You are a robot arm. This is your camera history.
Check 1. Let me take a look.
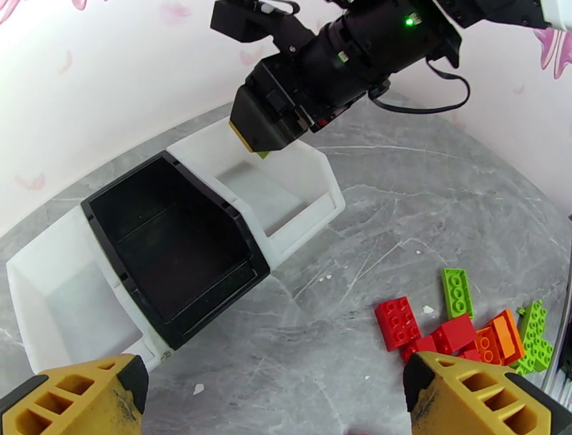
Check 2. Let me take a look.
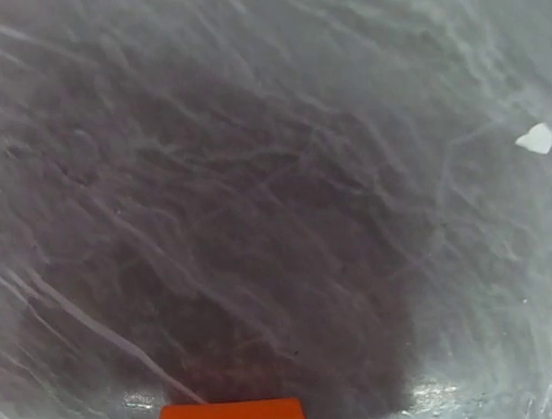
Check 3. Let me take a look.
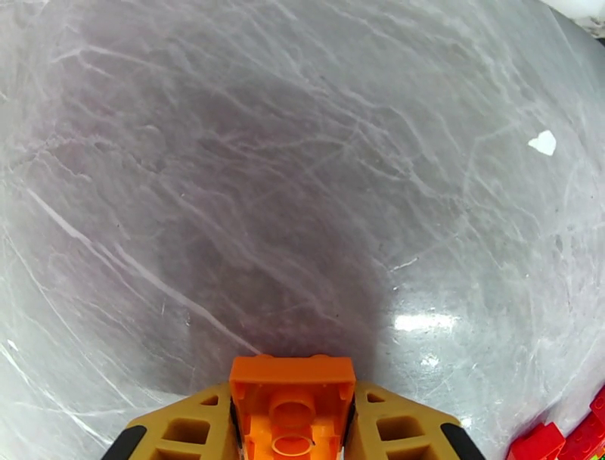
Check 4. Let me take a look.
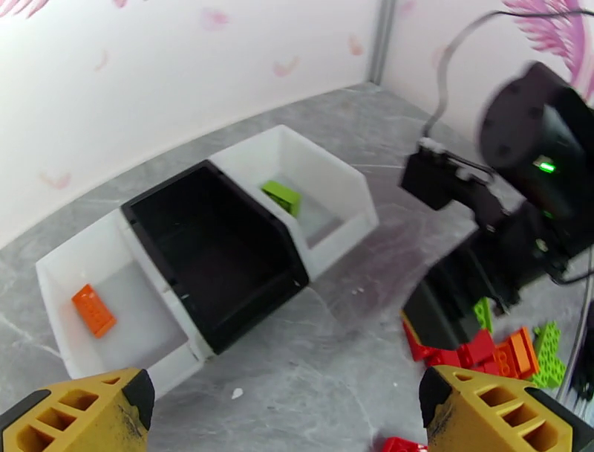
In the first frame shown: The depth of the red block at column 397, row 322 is 0.260 meters.
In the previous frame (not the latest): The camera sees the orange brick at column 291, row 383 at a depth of 0.071 meters.
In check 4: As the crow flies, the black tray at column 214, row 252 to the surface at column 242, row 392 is 0.167 meters.
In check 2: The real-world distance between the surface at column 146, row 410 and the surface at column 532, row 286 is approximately 0.107 meters.
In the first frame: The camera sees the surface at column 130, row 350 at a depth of 0.215 meters.
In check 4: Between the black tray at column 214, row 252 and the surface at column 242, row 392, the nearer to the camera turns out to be the surface at column 242, row 392.
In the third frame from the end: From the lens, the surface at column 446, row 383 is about 0.109 meters away.
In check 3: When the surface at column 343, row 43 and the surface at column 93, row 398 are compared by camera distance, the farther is the surface at column 93, row 398.
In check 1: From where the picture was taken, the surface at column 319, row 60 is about 0.175 meters away.
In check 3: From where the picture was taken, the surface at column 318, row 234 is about 0.077 meters away.
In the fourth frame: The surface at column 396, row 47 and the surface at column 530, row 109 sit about 0.721 meters from each other.
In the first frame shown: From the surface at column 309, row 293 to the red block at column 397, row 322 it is 0.096 meters.
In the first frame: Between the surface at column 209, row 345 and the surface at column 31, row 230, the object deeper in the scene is the surface at column 31, row 230.
